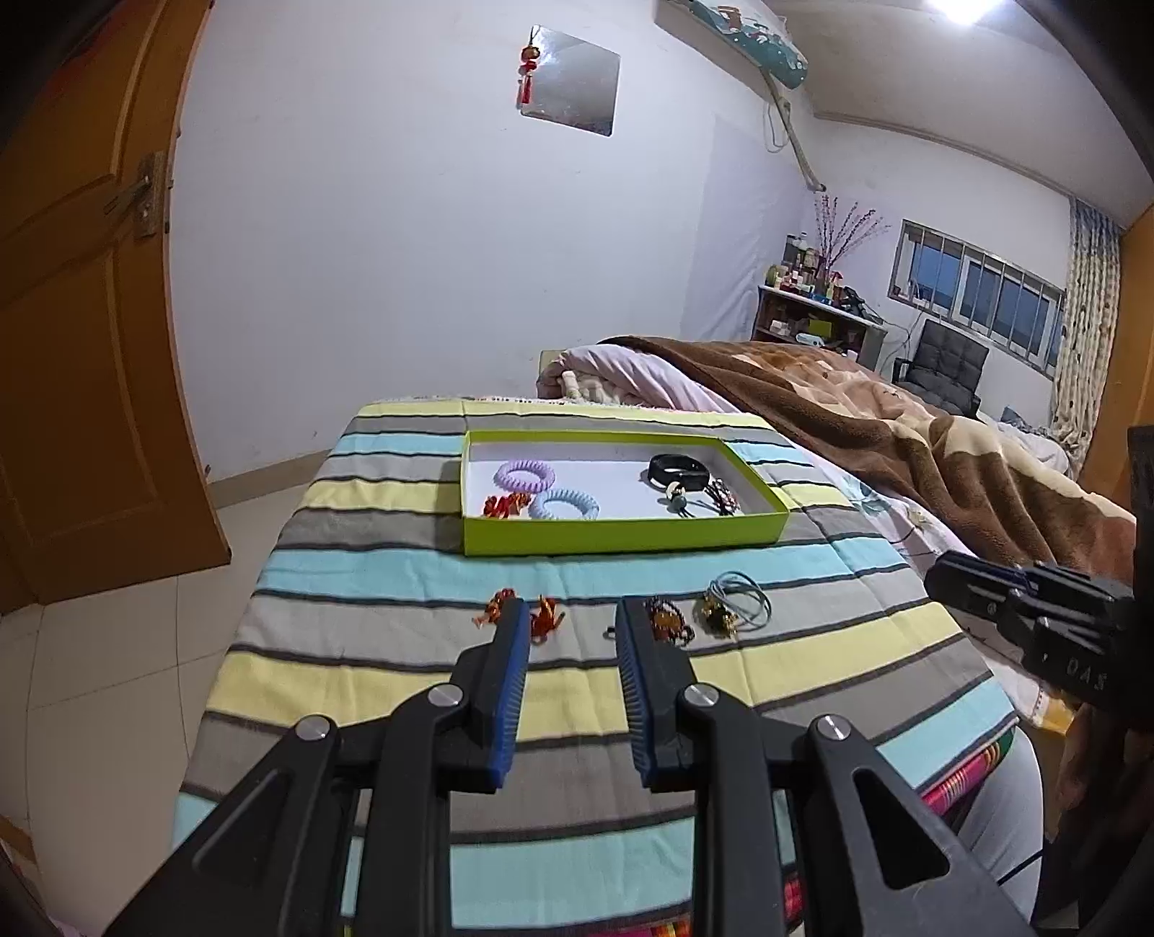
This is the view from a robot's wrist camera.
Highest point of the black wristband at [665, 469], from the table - 0.8 inches.
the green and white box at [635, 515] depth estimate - 15.4 inches.
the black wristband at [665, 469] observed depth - 18.4 inches.
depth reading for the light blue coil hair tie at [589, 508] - 15.0 inches.
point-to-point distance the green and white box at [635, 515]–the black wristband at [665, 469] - 4.0 inches.
